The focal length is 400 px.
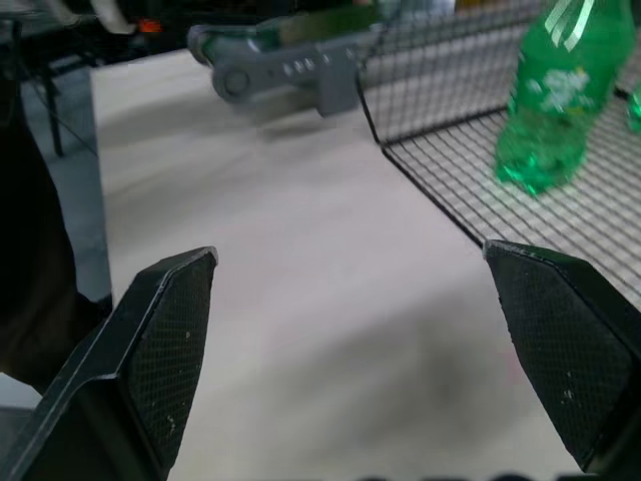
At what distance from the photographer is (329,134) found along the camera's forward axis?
364 millimetres

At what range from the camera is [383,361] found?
0.20 metres

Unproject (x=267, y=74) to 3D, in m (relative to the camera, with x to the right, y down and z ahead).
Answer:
(-0.040, -0.139, 0.335)

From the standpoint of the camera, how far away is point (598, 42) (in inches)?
8.81

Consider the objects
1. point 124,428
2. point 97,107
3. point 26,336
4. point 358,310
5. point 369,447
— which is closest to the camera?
point 124,428

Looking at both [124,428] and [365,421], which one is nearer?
[124,428]

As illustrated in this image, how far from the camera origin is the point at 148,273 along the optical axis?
0.08 meters

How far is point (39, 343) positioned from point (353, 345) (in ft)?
1.97

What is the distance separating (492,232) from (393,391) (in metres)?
0.14

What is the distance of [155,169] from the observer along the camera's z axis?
1.126ft

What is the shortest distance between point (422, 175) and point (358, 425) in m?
0.20

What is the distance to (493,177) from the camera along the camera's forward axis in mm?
311

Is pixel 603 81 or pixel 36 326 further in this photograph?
pixel 36 326

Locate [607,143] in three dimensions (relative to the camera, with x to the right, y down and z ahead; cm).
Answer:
(24.8, -8.1, 33.1)

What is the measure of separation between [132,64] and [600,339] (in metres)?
0.61

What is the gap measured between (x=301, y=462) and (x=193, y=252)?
12.4 cm

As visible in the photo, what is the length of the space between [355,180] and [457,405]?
0.602 ft

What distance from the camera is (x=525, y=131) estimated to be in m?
0.27

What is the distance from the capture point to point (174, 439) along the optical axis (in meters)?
0.07

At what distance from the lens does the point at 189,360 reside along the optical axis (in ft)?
0.27

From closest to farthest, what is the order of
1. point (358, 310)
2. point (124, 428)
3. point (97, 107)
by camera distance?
1. point (124, 428)
2. point (358, 310)
3. point (97, 107)

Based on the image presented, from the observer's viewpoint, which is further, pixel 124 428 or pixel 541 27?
pixel 541 27

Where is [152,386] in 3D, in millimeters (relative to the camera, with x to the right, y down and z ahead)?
(-26, 24, 64)
